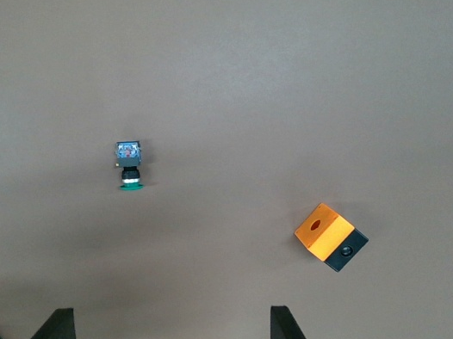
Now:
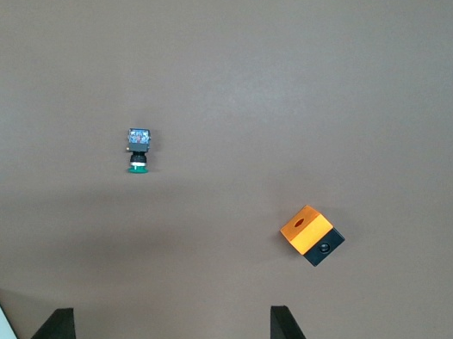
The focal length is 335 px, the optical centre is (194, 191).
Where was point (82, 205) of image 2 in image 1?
[75, 229]
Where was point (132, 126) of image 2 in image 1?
[119, 139]
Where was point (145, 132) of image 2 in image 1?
[135, 145]
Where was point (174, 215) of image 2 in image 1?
[177, 229]
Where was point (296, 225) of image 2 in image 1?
[313, 228]
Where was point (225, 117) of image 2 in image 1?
[221, 116]
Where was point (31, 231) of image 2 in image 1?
[24, 263]
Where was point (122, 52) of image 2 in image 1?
[97, 56]
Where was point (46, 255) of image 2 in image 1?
[45, 286]
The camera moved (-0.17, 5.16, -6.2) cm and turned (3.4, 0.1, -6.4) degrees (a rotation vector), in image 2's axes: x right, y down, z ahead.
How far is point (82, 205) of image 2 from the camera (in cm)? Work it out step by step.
Same point in image 1: (75, 229)
Lens distortion: small
Corrected for the turn = (75, 229) rotated by (-3.4, -0.1, 6.4) degrees = (69, 236)
Disparity in y = 236 − 205 = 31 px
Pixels from centre = 236 − 191 = 45 px
Depth = (focal length × move down − pixels from centre × move ahead) / disparity = (335 × 5.16 − 45 × (-6.2)) / 31 = (1728.6 − (-279)) / 31 = 2007.6 / 31 = 64.8 cm
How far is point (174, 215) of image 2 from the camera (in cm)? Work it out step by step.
Same point in image 1: (177, 229)
Lens distortion: small
Corrected for the turn = (177, 229) rotated by (-3.4, -0.1, 6.4) degrees = (171, 247)
Disparity in y = 247 − 215 = 32 px
Pixels from centre = 247 − 191 = 56 px
Depth = (focal length × move down − pixels from centre × move ahead) / disparity = (335 × 5.16 − 56 × (-6.2)) / 32 = (1728.6 − (-347.2)) / 32 = 2075.8 / 32 = 64.9 cm
